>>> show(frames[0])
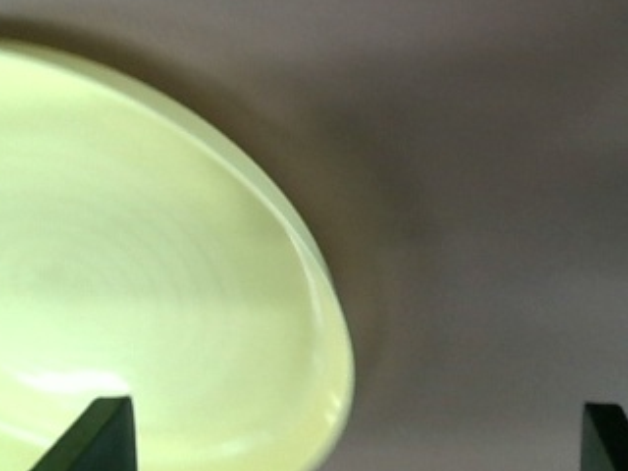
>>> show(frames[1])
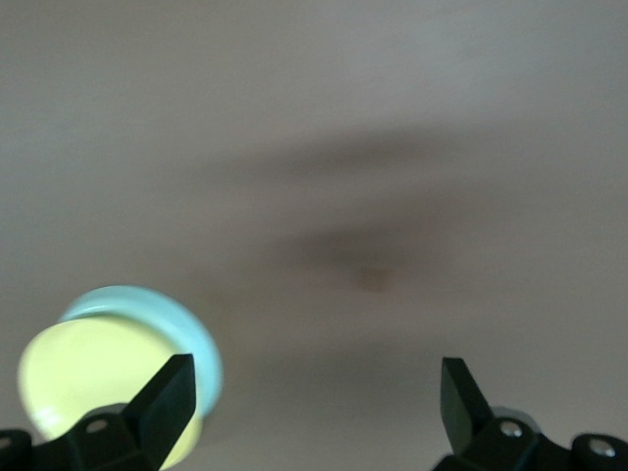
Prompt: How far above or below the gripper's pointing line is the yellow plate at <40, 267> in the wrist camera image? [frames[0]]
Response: 15mm up

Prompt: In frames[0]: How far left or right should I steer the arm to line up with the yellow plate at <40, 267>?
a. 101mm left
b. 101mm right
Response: a

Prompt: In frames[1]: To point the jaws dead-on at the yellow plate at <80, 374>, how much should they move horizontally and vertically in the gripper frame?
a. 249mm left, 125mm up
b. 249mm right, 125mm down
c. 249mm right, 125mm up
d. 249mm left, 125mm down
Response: d

